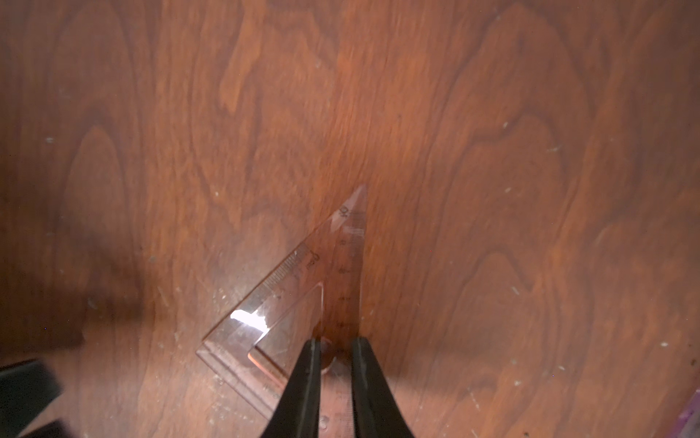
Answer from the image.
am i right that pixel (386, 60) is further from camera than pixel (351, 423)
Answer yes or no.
no

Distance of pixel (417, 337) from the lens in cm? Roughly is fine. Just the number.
9

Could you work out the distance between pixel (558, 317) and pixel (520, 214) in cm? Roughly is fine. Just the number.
4

